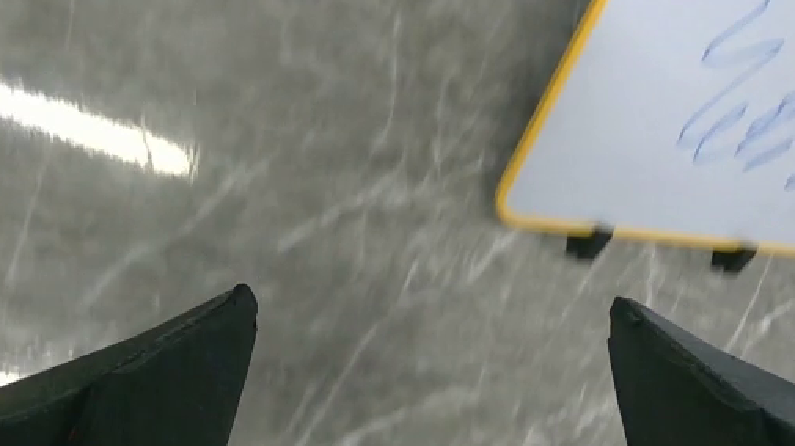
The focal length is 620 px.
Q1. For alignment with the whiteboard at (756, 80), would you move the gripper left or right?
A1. Right.

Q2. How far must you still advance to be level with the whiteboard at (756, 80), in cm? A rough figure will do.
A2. Approximately 23 cm.

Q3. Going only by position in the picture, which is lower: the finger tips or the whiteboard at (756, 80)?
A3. The finger tips.

